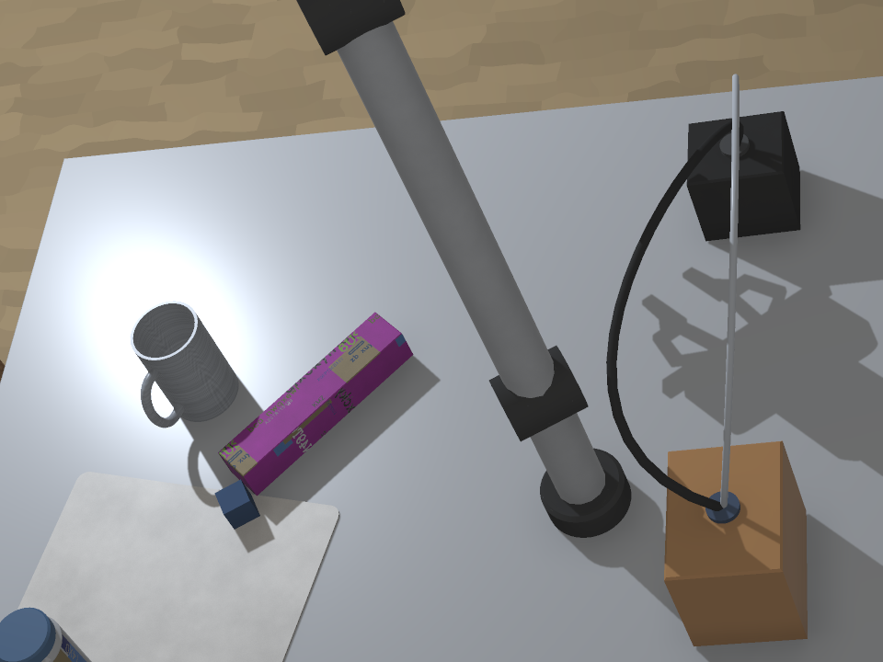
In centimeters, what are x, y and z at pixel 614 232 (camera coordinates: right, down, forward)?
(17.1, -9.8, 227.1)

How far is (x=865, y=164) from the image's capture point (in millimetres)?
2226

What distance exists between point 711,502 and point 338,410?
46.5 cm

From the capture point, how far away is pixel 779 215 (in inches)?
86.05

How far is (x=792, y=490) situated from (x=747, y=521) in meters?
0.08

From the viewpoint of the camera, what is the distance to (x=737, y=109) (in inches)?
74.89

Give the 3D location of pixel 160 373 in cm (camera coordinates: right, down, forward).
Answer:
(-27.2, 4.1, 222.5)

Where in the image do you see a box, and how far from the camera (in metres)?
(315,403), 2.206 metres

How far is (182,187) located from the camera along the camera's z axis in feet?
8.16

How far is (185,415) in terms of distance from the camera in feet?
7.50

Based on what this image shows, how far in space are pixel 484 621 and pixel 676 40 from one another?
56.12 inches

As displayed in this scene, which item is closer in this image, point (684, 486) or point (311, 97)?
point (684, 486)

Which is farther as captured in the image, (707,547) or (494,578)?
(494,578)

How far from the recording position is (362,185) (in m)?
2.41

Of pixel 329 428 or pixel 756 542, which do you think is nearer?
pixel 756 542

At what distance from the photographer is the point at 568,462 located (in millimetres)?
2001

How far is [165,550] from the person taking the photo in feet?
7.24

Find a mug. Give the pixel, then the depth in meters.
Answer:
[182,364], 2.215 meters

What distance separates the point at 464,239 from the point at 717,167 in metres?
0.45
